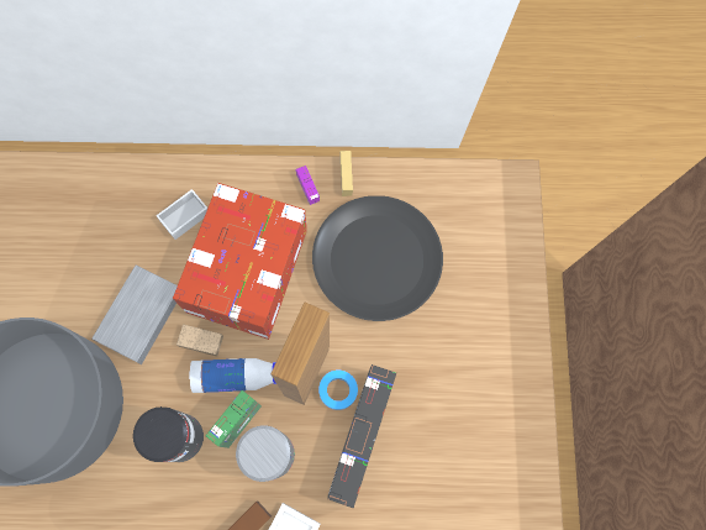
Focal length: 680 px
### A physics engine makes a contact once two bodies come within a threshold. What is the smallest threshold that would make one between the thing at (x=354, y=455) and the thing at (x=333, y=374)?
0.5 cm

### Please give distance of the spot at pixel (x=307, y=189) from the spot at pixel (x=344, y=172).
6.1 cm

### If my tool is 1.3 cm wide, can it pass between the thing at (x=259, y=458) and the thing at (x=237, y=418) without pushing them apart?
Yes

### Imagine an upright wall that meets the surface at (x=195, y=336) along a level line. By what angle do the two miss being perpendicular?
0 deg

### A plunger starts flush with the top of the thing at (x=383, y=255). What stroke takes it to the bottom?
1.2 cm

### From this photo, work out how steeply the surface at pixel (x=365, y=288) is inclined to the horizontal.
0 deg

